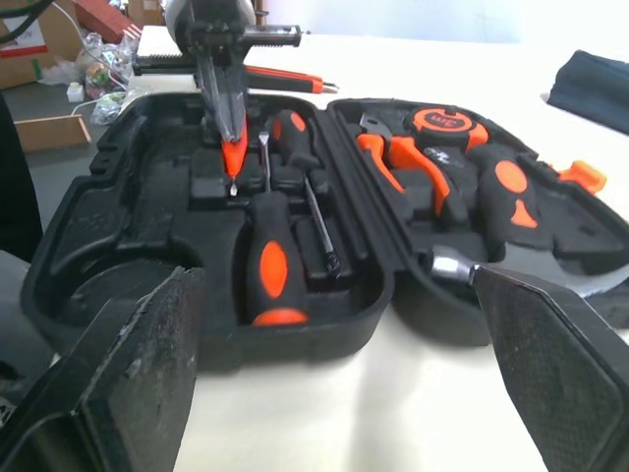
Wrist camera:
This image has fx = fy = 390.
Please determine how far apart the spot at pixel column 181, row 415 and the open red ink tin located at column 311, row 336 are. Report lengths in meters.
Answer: The camera can't see the open red ink tin from here.
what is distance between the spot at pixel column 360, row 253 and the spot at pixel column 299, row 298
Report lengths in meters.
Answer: Roughly 0.044 m in a straight line.
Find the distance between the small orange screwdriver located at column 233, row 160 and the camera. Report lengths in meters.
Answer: The small orange screwdriver located at column 233, row 160 sits about 0.247 m away.
